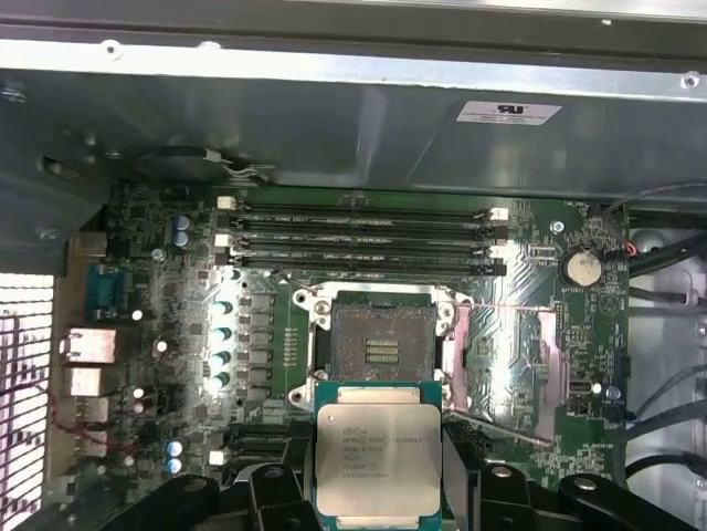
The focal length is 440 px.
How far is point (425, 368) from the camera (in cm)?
24.7
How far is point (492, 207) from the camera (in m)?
0.253
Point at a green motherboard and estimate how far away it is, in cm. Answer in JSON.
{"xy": [519, 366], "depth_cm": 25.2}
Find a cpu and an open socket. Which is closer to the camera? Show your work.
Cpu: pixel (378, 448), depth ≈ 14.7 cm
Open socket: pixel (386, 344), depth ≈ 24.7 cm
Compare the depths: 14.7 < 24.7
Closer: cpu
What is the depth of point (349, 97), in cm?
13.7
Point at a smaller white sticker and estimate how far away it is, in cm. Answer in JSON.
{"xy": [508, 111], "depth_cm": 14.3}
